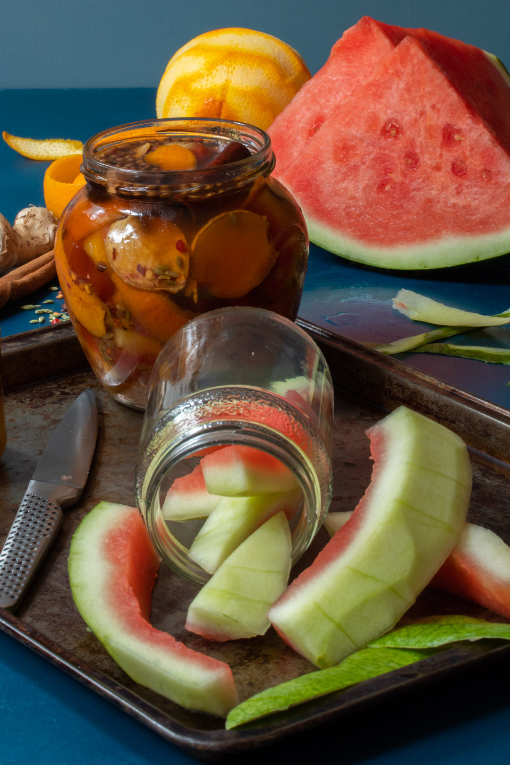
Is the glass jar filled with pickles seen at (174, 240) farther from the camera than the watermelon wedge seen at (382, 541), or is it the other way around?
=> the glass jar filled with pickles
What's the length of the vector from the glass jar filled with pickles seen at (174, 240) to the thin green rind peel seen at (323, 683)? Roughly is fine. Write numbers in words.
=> twenty-one centimetres
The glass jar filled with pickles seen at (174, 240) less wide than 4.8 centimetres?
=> no
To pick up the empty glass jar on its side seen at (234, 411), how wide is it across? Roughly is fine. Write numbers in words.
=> eight centimetres
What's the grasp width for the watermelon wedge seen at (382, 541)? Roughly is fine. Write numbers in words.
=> four centimetres
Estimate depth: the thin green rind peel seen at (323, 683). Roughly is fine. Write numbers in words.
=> forty centimetres
